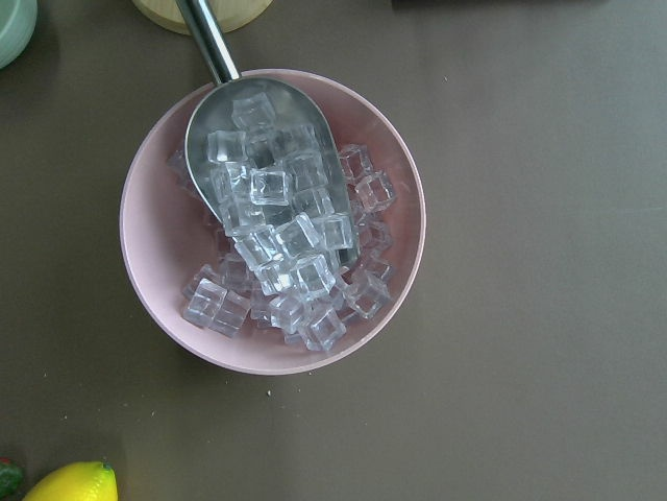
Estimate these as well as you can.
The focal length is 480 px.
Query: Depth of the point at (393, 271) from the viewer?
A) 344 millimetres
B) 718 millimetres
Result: A)
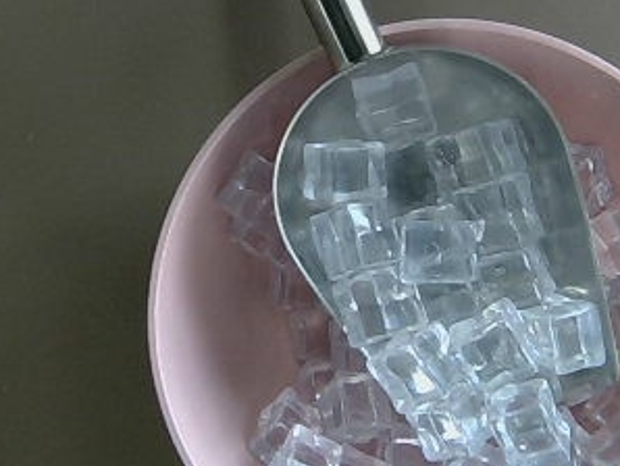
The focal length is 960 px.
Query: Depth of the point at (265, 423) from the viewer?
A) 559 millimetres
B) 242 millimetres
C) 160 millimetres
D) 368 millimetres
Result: D)
